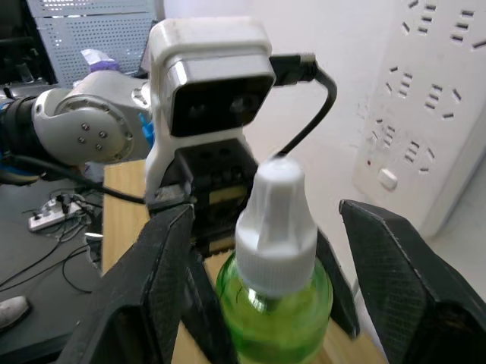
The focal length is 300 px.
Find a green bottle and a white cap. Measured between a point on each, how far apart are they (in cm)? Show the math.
Green bottle: at (274, 288), depth ≈ 9.2 cm
White cap: at (276, 235), depth ≈ 8.5 cm
Difference across the image ≈ 1.8 cm
Depth difference = 9.2 - 8.5 = 0.7 cm
Straight-line distance = √(difference across the image² + depth difference²) = √(1.8² + 0.7²) = 1.9 cm
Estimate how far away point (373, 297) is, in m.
0.082
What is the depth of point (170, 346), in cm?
7.1
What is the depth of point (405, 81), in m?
0.197
